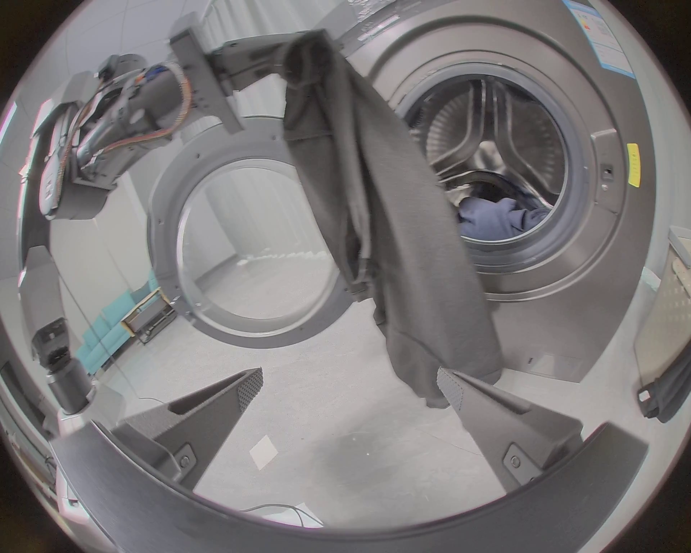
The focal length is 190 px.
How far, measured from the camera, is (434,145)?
1.509ft

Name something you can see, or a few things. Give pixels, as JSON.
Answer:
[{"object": "garment", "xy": [403, 238]}]

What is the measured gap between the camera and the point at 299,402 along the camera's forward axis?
0.525 meters

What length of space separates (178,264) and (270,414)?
1.776ft

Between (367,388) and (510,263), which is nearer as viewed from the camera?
(510,263)

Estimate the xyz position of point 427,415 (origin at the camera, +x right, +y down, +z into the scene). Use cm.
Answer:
(19.6, 34.0, 37.1)

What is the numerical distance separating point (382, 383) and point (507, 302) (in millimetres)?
389

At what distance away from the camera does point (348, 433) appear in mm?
398

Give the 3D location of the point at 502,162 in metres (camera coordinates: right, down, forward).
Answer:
(0.406, -0.297, 0.354)

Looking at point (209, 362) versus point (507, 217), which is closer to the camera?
point (507, 217)

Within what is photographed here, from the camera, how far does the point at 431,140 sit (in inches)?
18.10

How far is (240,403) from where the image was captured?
0.237 ft

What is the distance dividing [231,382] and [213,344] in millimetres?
1273

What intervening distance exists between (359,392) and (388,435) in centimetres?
15.2

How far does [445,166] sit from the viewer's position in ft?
1.554

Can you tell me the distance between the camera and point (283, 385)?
60.4 centimetres

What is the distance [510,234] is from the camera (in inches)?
12.73
